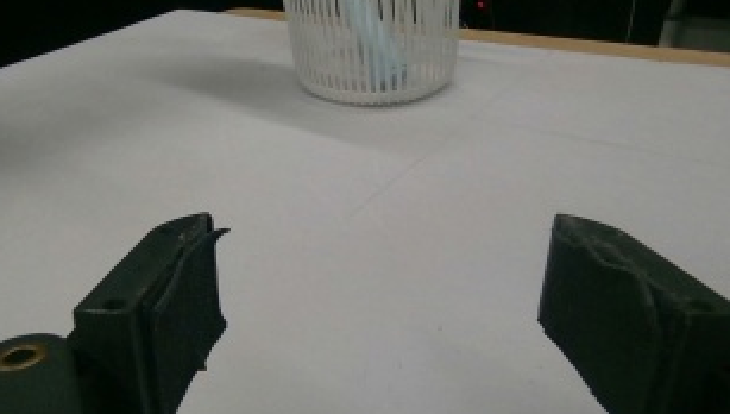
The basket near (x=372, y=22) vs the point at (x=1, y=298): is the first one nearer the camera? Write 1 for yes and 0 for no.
0
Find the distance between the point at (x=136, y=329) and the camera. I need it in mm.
About 66 mm from the camera.
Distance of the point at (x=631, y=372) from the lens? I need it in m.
Around 0.078 m.
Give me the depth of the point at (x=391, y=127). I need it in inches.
Estimated at 13.5 in.
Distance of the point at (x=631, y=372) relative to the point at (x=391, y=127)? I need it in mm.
That's roughly 277 mm.
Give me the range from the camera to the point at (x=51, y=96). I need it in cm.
It's roughly 45.0 cm from the lens.
